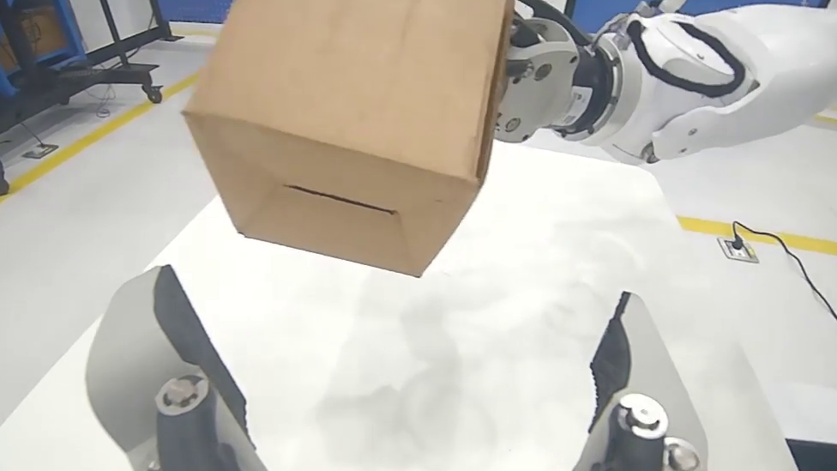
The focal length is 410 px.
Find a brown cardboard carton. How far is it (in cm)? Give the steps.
Location: (341, 111)
Edges: (215, 44), (490, 147)
Size in pixels = sqrt((490 - 215)^2 + (147 - 44)^2) = 294 px
Actual size ≈ 8.0 cm
Depth = focal length * actual size / size in pixels = 410 * 8.0 / 294 = 11.2 cm
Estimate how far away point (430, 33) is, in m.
0.12
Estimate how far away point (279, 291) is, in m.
0.40
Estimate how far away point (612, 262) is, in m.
0.47
